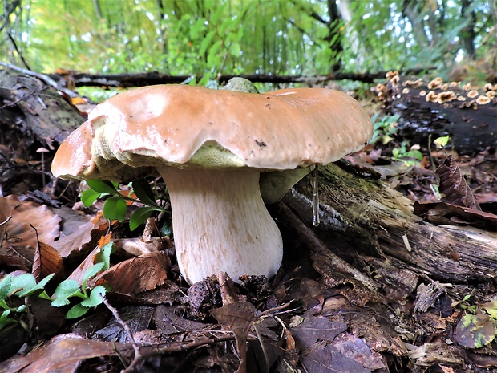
Let me know whether the mushroom stem exceeds 3 cm in width. (yes/no) yes
hey which is further back, the dry brown leaf @ x=137, y=273 or the mushroom @ x=216, y=160
Reply in plain English. As for the dry brown leaf @ x=137, y=273 and the mushroom @ x=216, y=160, the farther away is the dry brown leaf.
Depth-wise, the mushroom stem or the small green plant @ x=121, y=200: which comes first? Reply in plain English. The mushroom stem and the small green plant @ x=121, y=200 differ in depth, and the closer of them is the mushroom stem.
What's your best estimate of how long the mushroom @ x=216, y=160 is? Roughly is fine. Reply in plain English. The longest measurement of the mushroom @ x=216, y=160 is around 15 cm.
